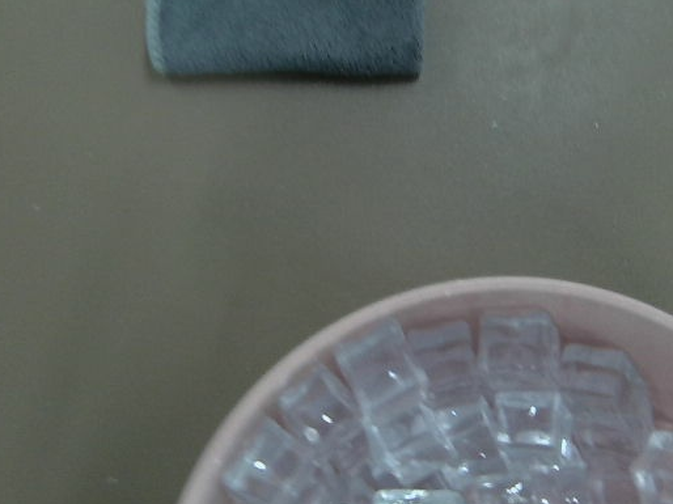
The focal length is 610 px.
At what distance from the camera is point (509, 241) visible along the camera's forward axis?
0.886 ft

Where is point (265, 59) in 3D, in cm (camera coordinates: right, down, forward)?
(-3.2, -8.7, 27.1)

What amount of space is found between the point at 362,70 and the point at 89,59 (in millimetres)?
126

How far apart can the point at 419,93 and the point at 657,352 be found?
0.497 feet

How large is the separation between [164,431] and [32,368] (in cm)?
6.5

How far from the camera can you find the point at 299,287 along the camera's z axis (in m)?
0.272

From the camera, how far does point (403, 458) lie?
0.679 ft

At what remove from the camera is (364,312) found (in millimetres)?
173

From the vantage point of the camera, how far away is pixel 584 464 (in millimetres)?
211

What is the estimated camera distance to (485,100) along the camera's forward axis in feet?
0.902

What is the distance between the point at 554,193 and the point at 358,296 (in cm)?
10.1

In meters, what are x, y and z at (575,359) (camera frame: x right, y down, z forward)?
(0.081, 0.036, 0.202)

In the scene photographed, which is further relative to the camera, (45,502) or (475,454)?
(45,502)

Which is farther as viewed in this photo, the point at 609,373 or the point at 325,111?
the point at 325,111

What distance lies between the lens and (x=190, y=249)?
0.275m

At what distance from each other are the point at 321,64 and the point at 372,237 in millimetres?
81

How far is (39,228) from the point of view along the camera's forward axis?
278 mm

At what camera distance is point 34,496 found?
0.270 metres

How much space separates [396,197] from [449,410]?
10.4cm

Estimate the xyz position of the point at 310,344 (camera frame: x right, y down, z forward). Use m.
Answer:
(-0.007, 0.026, 0.171)
